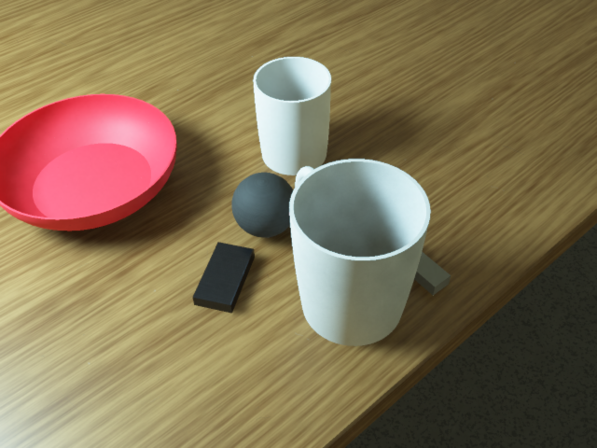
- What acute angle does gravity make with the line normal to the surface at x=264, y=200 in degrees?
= 36
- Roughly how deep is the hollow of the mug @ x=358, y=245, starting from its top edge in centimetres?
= 11
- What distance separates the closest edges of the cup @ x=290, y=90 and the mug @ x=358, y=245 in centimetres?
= 8
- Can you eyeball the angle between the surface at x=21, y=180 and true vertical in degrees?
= 54
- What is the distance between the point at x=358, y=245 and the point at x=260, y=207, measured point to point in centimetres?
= 9
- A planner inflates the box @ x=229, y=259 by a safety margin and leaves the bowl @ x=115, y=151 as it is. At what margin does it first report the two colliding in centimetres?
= 7
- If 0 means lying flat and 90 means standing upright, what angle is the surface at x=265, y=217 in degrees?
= 66
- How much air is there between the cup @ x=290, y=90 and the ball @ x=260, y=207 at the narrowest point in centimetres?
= 4
